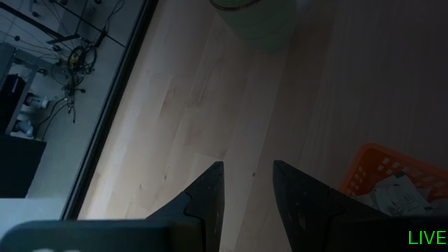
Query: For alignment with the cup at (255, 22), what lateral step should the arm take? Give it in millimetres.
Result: 20 millimeters right.
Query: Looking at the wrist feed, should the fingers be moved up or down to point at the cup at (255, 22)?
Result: Up.
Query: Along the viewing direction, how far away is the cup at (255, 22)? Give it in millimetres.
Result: ~232 millimeters.
